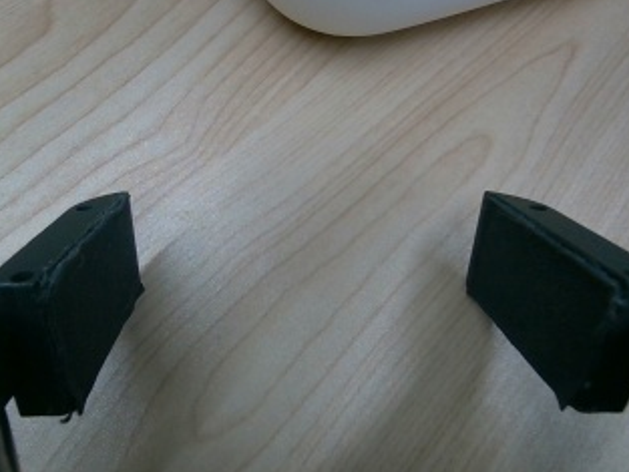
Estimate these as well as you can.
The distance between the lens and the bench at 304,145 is 12.6 centimetres.
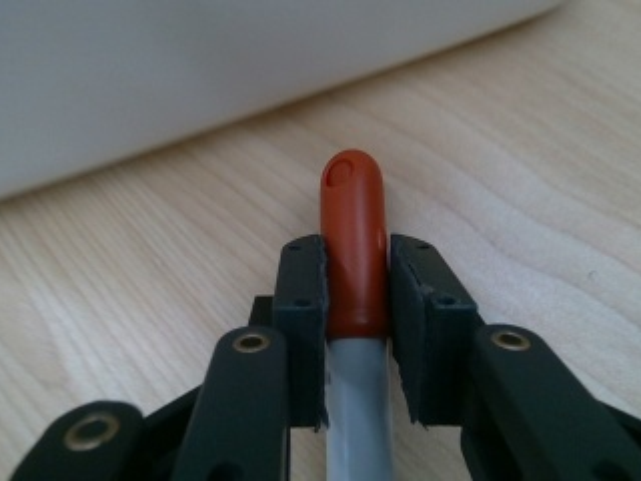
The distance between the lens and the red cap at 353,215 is 9.4 centimetres.
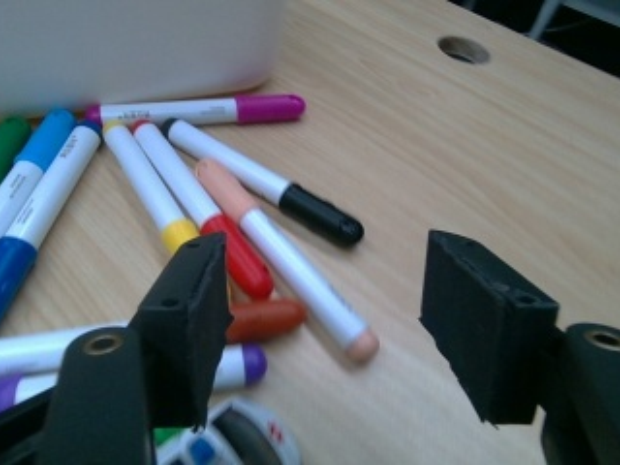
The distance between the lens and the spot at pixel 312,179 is 25.5 centimetres.
